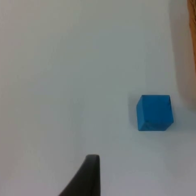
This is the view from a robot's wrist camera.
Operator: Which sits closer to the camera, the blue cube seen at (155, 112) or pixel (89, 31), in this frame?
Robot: blue cube seen at (155, 112)
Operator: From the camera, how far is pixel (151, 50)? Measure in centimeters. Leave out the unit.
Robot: 52.3
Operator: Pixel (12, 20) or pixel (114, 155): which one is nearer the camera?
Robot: pixel (114, 155)
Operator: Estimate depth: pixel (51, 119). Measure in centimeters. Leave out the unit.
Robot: 44.2
